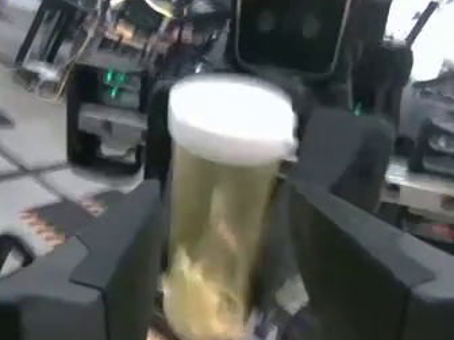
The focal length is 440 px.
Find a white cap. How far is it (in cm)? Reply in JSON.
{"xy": [230, 109], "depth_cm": 9.5}
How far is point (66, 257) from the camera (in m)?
0.067
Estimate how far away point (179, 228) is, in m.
0.105
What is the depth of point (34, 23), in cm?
429.6
